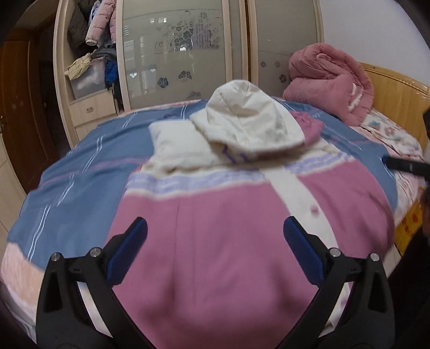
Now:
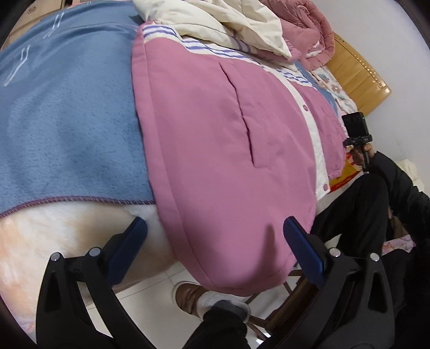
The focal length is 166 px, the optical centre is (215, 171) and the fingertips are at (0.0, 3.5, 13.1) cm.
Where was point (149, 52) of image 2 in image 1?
[119, 213]
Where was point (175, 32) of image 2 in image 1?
[150, 179]
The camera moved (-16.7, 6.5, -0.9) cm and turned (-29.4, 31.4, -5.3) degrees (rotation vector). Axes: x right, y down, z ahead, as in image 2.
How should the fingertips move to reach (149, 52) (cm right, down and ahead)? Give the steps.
Same point in image 1: (119, 213)
Lens distortion: large, but it has little effect on this depth
Corrected for the turn = (119, 213) rotated by (29.4, -31.4, 5.3) degrees = (-98, 97)
Shift in x = -98 - 149 = -247 px
Pixels from centre = -98 - 215 = -313 px
Depth = (focal length × move right - pixels from centre × move ahead) / shift = (166 × (-16.7) - (-313) × (-0.9)) / (-247) = (-2772.2 - 281.7) / (-247) = -3053.9 / (-247) = 12.4 cm
Right of the camera ≈ -6.6 cm
Down from the camera ≈ -11.8 cm
From the fingertips = (right, down, depth) - fingertips = (-6.6, -11.8, 12.4) - (0.0, 3.5, 13.1) = (-6.6, -15.3, -0.7) cm
Between the fingers? no
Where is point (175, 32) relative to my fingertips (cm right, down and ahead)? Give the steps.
Same point in image 1: (150, 179)
Lens distortion: large, but it has little effect on this depth
Corrected for the turn = (150, 179) rotated by (29.4, -31.4, 5.3) degrees = (-33, 42)
Shift in x = -33 - 175 = -208 px
Pixels from centre = -33 - 215 = -248 px
Depth = (focal length × move right - pixels from centre × move ahead) / shift = (166 × (-16.7) - (-248) × (-0.9)) / (-208) = (-2772.2 - 223.2) / (-208) = -2995.4 / (-208) = 14.4 cm
Right of the camera ≈ -4.8 cm
Down from the camera ≈ -16.8 cm
From the fingertips = (right, down, depth) - fingertips = (-4.8, -16.8, 14.4) - (0.0, 3.5, 13.1) = (-4.8, -20.3, 1.3) cm
Between the fingers? no
